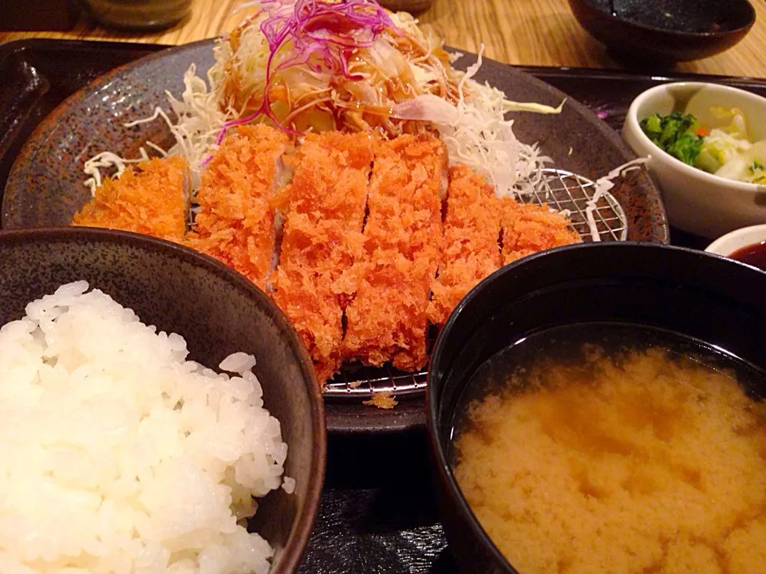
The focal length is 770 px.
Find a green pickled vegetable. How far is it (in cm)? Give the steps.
Pixel: (674, 135)
Opposite edges: (645, 118), (700, 150)
Apparent size = √((700 - 645)² + (150 - 118)²) = 64 px
Real size ≈ 2.4 cm
Distance from the camera = focal length · real size / apparent size = 770 · 2.4 / 64 = 28.9 cm
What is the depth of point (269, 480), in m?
0.162
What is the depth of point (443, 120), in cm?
28.5
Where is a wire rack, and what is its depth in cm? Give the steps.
Pixel: (550, 194)
Opposite edges: (327, 398), (607, 192)
Apparent size = √((607 - 327)² + (398 - 192)²) = 348 px
Real size ≈ 12.5 cm
Distance from the camera = focal length · real size / apparent size = 770 · 12.5 / 348 = 27.7 cm
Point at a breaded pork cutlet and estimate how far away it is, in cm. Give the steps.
Pixel: (323, 240)
Opposite edges: (318, 379), (333, 132)
Apparent size = √((333 - 318)² + (379 - 132)²) = 247 px
Real size ≈ 7.6 cm
Distance from the camera = focal length · real size / apparent size = 770 · 7.6 / 247 = 23.7 cm
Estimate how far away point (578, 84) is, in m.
0.335
